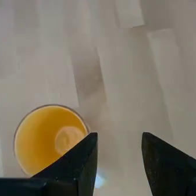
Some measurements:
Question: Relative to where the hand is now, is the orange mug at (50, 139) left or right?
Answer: left

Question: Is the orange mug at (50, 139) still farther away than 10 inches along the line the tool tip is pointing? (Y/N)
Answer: N

